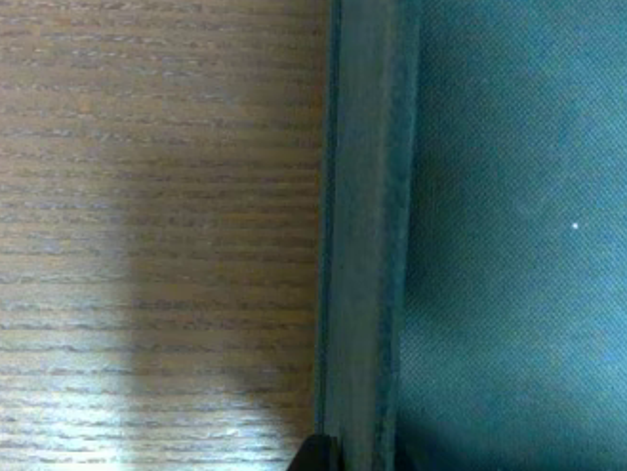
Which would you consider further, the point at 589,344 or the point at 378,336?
the point at 589,344

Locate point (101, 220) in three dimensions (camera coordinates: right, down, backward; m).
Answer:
(-0.044, -0.003, -0.134)

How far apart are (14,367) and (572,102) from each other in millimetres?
133

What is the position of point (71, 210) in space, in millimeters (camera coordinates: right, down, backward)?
(-51, -5, -133)

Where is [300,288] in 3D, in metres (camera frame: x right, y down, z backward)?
(-0.003, 0.012, -0.136)

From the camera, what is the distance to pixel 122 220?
0.439 feet

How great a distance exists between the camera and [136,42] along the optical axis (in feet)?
0.44

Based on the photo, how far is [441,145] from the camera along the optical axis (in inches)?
5.19

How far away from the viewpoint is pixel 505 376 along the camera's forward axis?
0.14 meters

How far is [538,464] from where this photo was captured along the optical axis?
0.14 m

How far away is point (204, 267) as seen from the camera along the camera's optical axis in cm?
13.5

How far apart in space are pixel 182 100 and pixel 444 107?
0.184 feet

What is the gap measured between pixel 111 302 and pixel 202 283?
19mm

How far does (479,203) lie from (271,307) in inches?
1.99

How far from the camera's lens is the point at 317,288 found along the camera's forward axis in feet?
0.43

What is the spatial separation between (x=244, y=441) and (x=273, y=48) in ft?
0.28

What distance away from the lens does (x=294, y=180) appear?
136mm

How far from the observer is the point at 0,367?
0.13 meters

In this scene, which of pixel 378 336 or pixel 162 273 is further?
pixel 162 273

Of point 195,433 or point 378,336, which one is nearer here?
point 378,336
